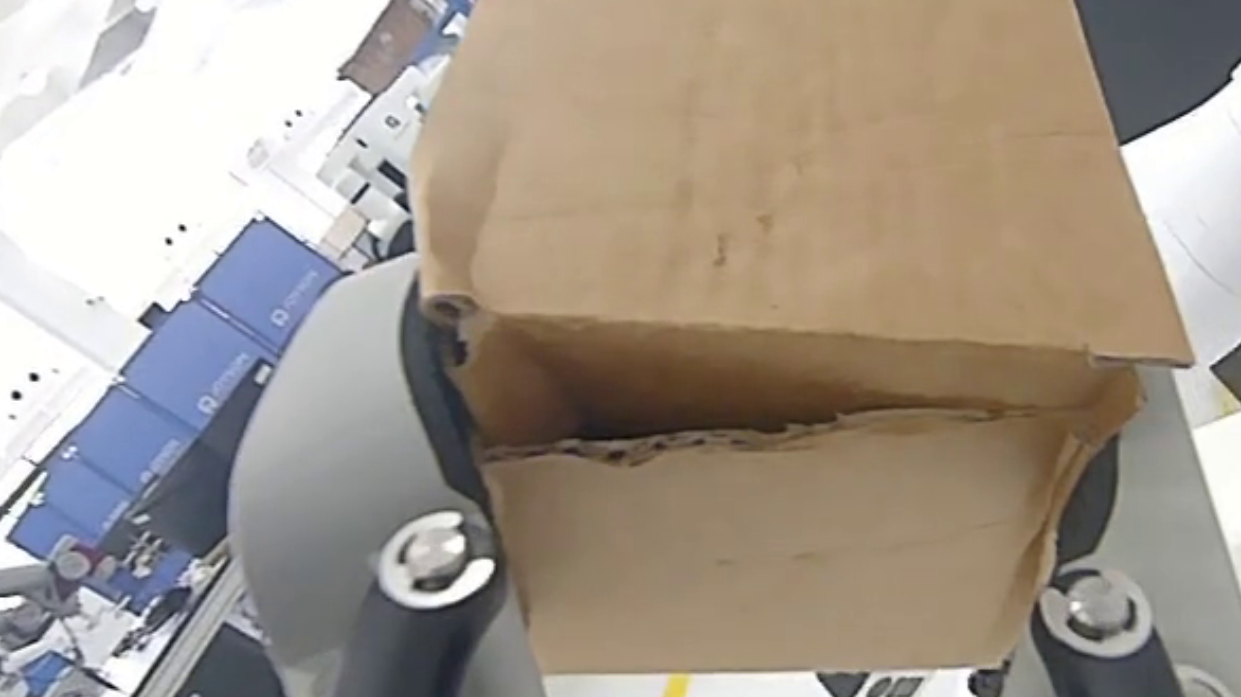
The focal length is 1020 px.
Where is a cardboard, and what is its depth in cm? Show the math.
Location: (788, 257)
Opposite edges: (424, 297), (1170, 297)
Size in pixels = 1170 − 424 = 746 px
True size ≈ 7.4 cm
Distance = focal length × true size / size in pixels = 1020 × 7.4 / 746 = 10.1 cm
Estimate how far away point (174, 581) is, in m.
3.32
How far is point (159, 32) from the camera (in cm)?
737.7
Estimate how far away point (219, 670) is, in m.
3.31
